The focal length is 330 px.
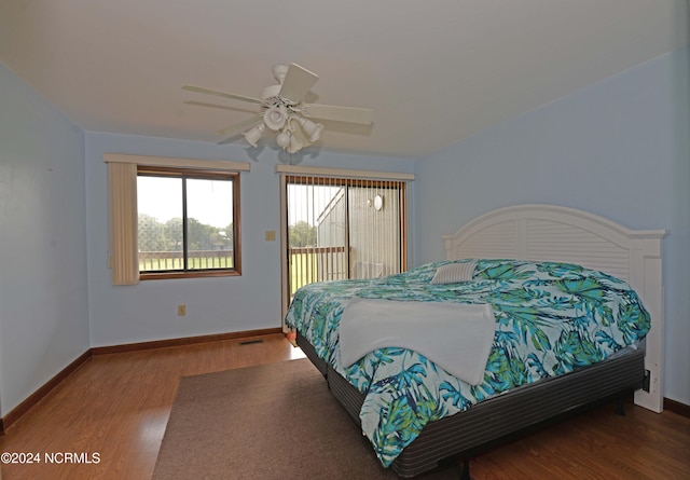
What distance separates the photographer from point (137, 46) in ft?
6.33

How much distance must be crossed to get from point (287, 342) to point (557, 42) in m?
3.49

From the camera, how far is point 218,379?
9.05ft

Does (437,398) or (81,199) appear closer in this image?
(437,398)

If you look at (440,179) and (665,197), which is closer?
(665,197)

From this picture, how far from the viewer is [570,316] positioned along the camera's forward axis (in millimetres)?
1913

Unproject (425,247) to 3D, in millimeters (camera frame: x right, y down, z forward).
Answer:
(1111, 104, 4547)

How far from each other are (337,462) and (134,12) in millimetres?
2513

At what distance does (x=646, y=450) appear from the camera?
70.1 inches

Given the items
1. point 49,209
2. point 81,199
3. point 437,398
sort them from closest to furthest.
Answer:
point 437,398 → point 49,209 → point 81,199

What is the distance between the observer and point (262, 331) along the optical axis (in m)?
3.97

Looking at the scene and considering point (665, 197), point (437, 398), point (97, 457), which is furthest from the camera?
point (665, 197)

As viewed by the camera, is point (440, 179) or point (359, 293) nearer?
point (359, 293)

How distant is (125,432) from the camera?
6.61 ft

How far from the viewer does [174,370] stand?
296 centimetres

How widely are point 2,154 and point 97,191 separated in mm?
1361

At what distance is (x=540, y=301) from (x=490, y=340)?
80 centimetres

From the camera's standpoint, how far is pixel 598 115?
2.48m

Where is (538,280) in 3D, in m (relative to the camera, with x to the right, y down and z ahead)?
(1.34, 0.28, 2.28)

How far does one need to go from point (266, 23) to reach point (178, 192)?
8.62ft

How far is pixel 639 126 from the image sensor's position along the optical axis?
2254 millimetres

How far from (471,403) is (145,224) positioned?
3662 millimetres

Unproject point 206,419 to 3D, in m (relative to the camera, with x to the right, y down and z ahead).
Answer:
(-0.90, 1.17, 2.14)
